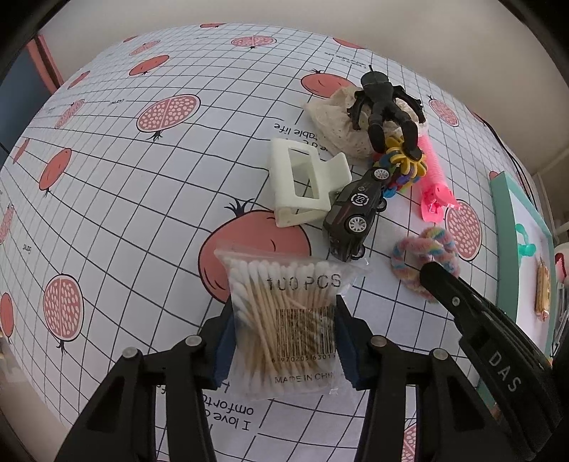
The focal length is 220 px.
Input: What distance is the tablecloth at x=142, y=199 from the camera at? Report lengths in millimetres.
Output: 138
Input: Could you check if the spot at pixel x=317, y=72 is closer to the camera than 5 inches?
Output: No
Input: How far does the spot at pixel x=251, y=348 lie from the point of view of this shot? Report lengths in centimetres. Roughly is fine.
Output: 10
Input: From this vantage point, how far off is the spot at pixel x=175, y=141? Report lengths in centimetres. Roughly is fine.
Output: 16
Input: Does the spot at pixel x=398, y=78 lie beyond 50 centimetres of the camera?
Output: No
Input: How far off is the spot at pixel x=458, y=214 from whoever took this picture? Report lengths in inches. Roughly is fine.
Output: 6
